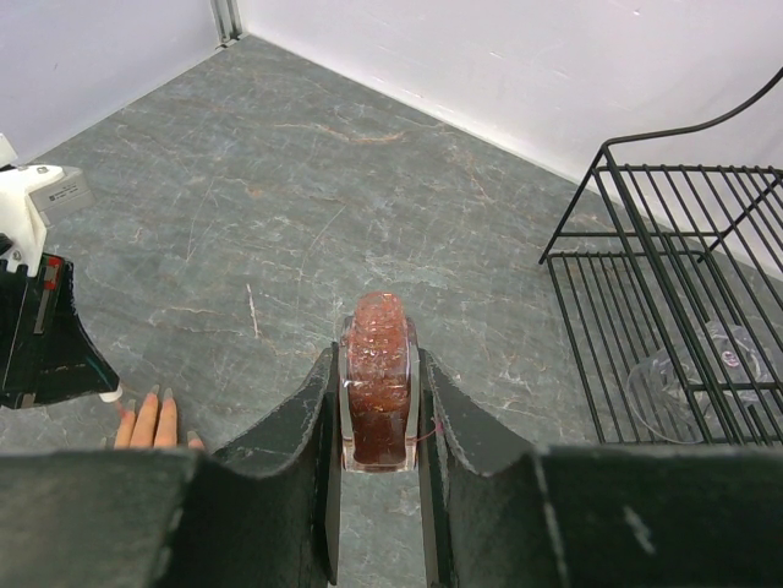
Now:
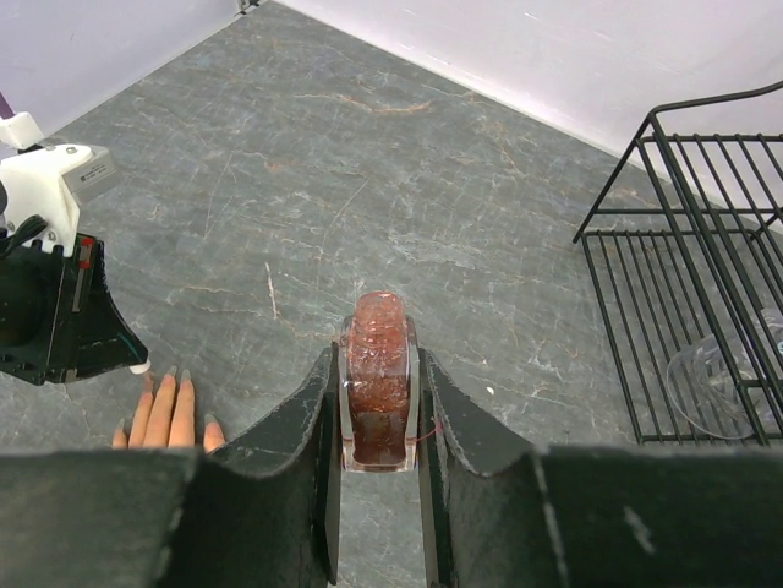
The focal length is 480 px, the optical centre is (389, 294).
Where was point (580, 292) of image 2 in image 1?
[546, 309]
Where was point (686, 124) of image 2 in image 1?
[636, 155]
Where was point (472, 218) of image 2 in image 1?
[445, 241]
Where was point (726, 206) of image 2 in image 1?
[673, 229]
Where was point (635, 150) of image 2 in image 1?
[591, 178]
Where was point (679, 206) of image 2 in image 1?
[632, 229]
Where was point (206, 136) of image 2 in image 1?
[188, 163]
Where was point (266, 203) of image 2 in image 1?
[247, 227]
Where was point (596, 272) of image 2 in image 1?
[561, 291]
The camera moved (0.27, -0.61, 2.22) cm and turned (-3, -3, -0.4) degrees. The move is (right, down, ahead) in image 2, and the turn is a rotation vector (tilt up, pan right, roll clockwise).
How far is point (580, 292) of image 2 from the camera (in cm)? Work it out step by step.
Match in image 1: (546, 309)
Lens distortion: small
With the camera's turn undone = (546, 309) rotated by (3, 3, 0.4) degrees = (574, 285)
Disparity in y = 285 − 292 = -7 px, too small to triangulate
Depth ≈ 48.0 cm
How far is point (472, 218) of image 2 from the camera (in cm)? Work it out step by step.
Match in image 1: (445, 241)
Lens distortion: small
With the camera's turn undone = (445, 241) rotated by (3, 3, 0.4) degrees = (472, 215)
Disparity in y = 215 − 218 = -3 px, too small to triangulate
Depth ≈ 52.6 cm
